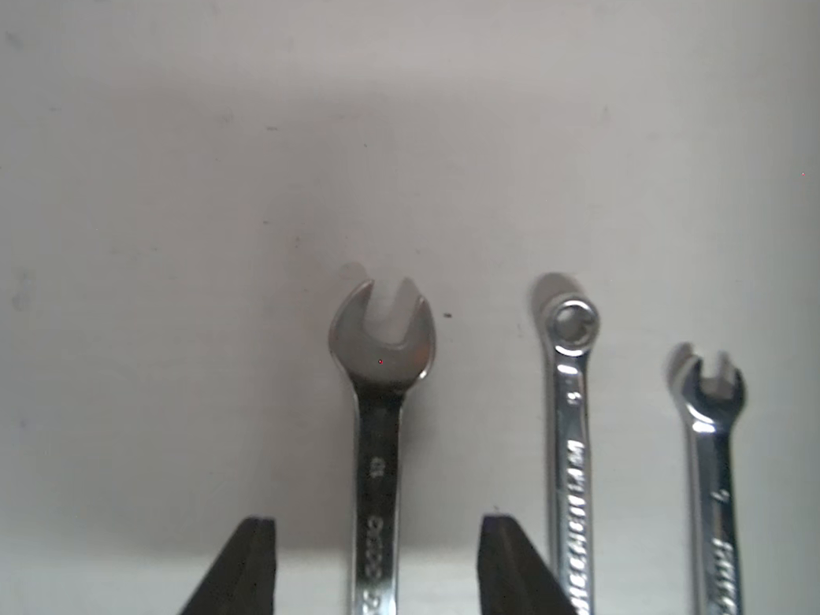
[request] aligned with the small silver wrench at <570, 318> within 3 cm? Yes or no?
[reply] No
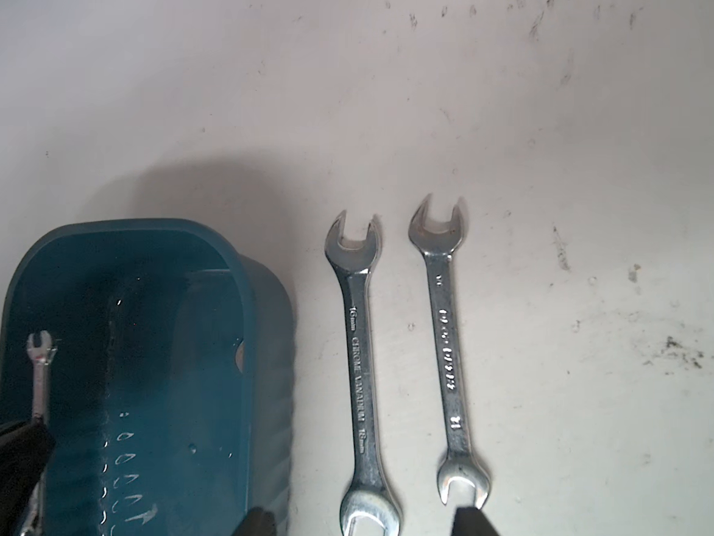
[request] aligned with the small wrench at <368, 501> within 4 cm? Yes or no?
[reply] No
